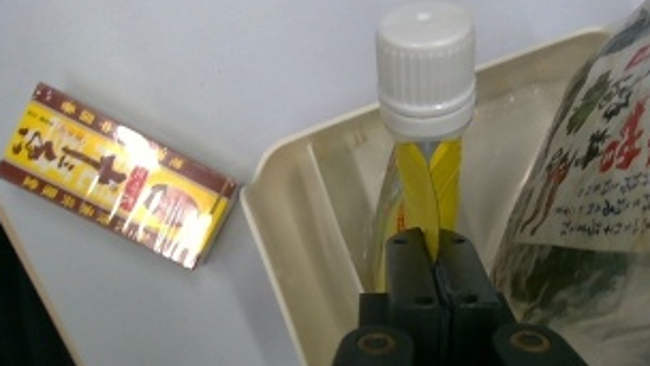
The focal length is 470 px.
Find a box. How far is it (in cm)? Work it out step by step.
Pixel: (82, 161)
Edge pixels: (18, 128), (217, 228)
Size in the image = √((217 - 18)² + (228 - 128)²) = 223 px
Actual size ≈ 12.0 cm
Distance from the camera = focal length · actual size / size in the image = 470 · 12.0 / 223 = 25.3 cm
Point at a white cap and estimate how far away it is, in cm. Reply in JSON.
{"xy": [445, 90], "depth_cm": 9.1}
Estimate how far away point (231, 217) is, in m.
0.299
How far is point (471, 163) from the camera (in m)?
0.310
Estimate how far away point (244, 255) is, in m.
0.301
